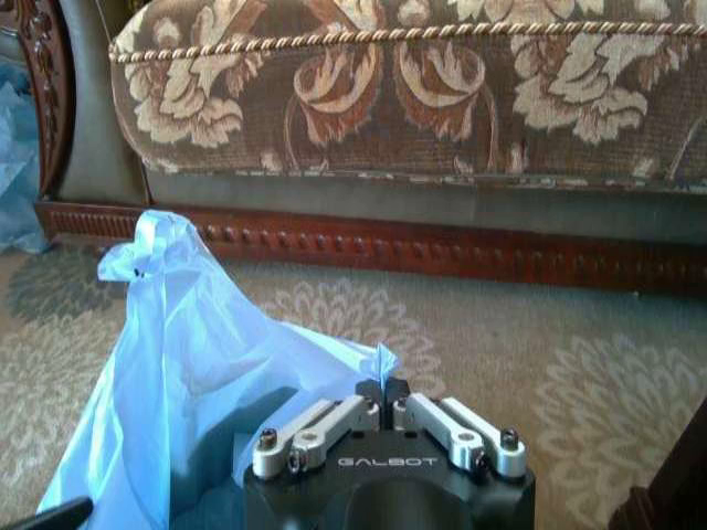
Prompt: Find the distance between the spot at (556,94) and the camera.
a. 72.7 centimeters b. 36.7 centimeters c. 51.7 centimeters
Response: c

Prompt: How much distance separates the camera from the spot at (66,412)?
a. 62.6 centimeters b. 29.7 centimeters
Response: a

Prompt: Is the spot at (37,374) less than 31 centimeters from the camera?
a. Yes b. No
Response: b

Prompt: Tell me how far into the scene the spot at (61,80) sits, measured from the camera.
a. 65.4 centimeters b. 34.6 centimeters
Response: a

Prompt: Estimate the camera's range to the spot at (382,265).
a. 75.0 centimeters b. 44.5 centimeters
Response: a

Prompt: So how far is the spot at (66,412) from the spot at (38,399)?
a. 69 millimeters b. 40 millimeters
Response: a

